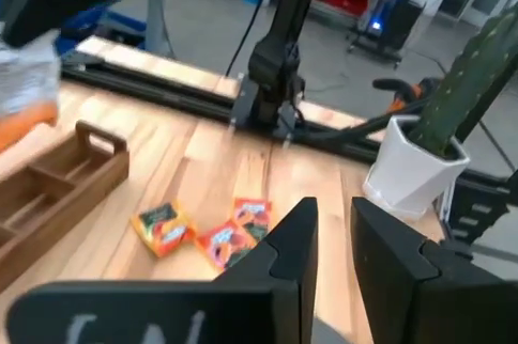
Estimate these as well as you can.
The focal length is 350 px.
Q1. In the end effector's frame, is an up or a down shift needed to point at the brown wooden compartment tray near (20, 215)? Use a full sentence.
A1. To aim directly at the brown wooden compartment tray near (20, 215), the end effector must shift, in its own frame, down.

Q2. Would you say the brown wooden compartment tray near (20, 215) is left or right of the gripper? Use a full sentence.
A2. The lateral correction needed for the brown wooden compartment tray near (20, 215) is to the left.

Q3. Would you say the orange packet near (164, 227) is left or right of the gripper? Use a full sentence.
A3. The lateral correction needed for the orange packet near (164, 227) is to the left.

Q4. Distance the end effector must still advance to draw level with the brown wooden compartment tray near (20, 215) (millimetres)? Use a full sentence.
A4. The along-axis distance from the fingertips to the brown wooden compartment tray near (20, 215) works out to 246 millimetres.

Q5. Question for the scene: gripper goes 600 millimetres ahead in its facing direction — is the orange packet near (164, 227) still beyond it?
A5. no

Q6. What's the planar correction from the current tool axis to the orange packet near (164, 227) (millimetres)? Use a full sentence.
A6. The alignment correction needed for the orange packet near (164, 227) in the gripper's frame is 190 millimetres to the left and 183 millimetres down.

